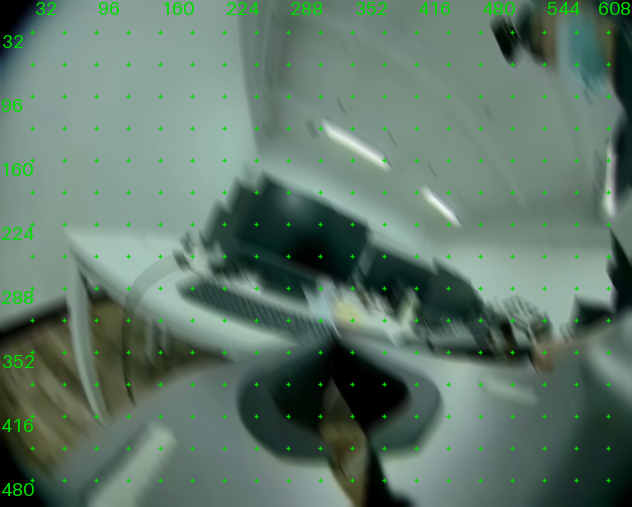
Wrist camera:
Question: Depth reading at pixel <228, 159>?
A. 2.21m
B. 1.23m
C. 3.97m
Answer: A

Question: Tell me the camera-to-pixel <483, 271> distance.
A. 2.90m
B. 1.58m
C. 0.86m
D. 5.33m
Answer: A

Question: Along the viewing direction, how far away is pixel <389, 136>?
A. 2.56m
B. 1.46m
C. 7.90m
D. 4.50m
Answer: A

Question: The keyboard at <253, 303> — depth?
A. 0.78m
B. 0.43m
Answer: B

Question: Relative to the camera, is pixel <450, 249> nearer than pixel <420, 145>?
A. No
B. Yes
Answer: A

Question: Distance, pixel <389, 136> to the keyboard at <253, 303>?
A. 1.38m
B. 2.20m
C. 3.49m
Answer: C

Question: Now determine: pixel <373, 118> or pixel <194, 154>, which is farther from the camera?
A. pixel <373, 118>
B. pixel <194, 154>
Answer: A

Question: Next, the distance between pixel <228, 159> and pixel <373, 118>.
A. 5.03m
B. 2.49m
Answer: B

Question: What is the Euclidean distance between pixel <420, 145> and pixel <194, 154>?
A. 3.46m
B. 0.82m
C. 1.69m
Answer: A

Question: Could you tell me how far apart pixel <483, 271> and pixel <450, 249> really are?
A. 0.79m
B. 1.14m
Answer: B

